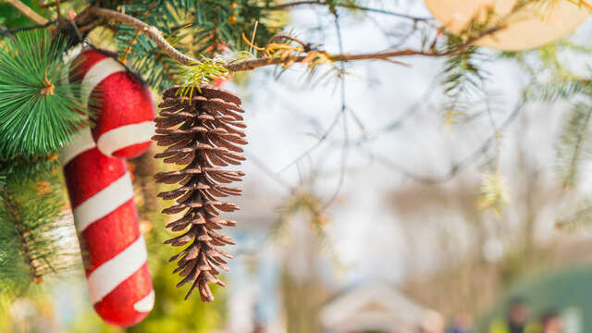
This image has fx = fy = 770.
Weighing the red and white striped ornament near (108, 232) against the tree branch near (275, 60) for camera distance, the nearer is the tree branch.
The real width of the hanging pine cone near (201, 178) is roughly 5.4 centimetres.
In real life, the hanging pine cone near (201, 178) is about 13.3 centimetres long.
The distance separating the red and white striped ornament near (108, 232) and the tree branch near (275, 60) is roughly 20.8 centimetres.
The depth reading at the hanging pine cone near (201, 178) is 48.2 centimetres.
